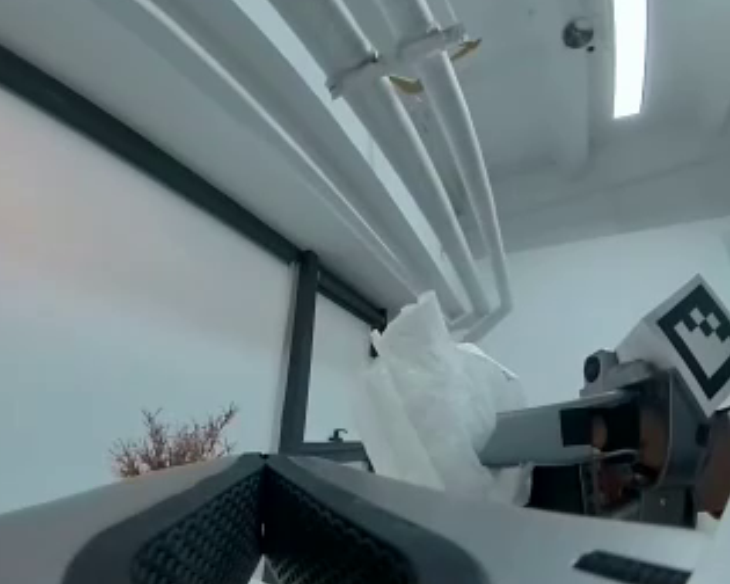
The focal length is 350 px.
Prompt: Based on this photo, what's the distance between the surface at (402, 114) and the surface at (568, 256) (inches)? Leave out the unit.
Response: 95.4

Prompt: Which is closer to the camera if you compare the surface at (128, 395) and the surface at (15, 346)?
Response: surface at (15, 346)

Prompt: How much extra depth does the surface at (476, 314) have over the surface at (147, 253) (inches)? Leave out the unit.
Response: 87.3

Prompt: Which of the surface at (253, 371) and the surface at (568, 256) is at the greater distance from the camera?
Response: surface at (568, 256)

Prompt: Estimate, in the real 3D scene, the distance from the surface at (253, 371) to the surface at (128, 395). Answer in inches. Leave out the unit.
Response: 20.6

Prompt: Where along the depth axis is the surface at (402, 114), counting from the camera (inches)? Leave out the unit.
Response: 45.0

